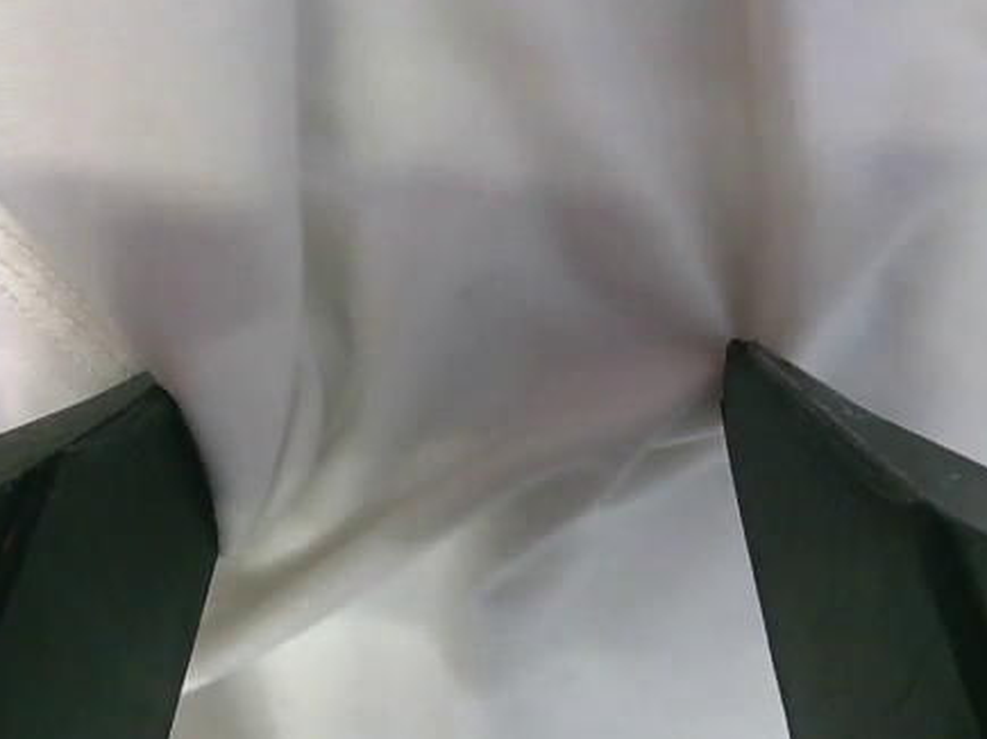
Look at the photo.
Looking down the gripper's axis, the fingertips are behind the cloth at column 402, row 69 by 1 in.
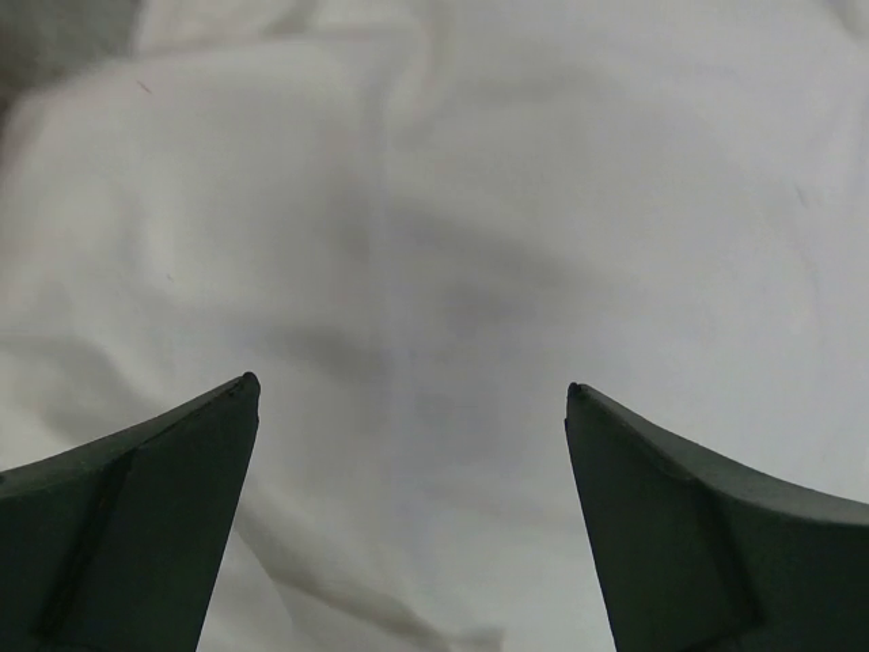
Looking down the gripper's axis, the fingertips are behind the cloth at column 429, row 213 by 4 in.
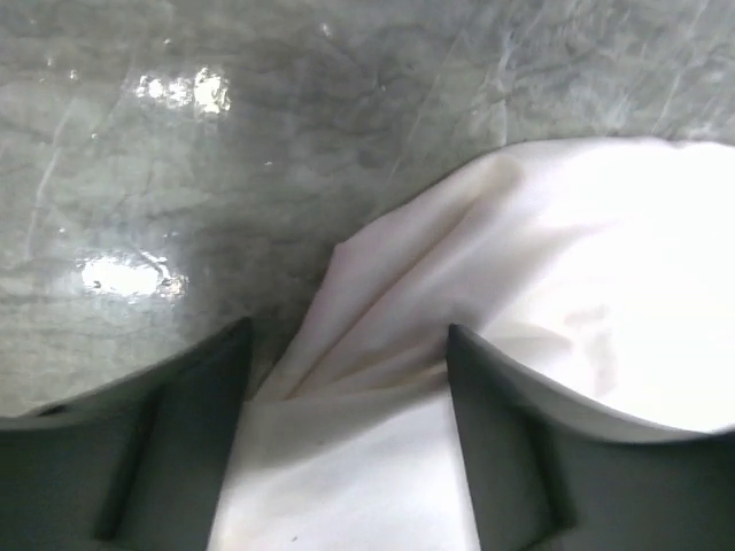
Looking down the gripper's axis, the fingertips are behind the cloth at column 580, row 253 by 1 in.
